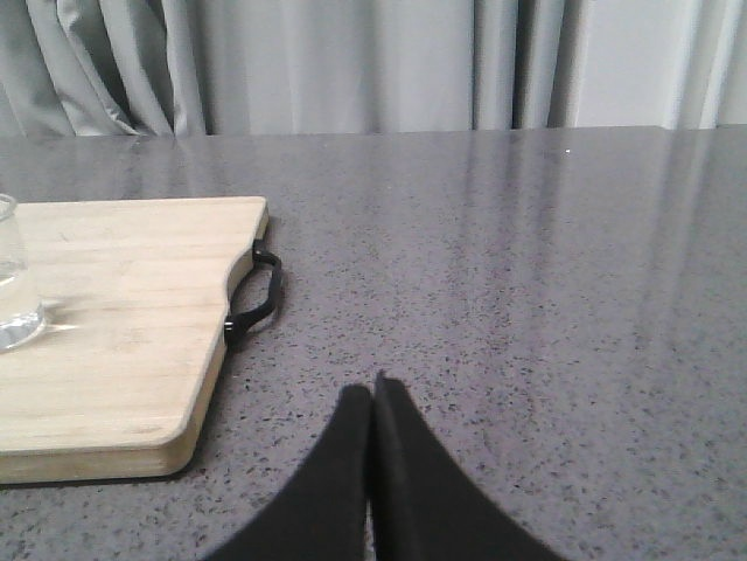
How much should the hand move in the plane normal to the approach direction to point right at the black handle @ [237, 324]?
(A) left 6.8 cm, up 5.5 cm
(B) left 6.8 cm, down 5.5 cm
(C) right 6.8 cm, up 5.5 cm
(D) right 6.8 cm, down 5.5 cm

(B)

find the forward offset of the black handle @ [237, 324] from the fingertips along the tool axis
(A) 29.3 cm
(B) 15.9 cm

(B)

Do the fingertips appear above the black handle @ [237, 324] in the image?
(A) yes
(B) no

(B)

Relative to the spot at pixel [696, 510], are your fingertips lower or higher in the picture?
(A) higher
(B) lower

(A)

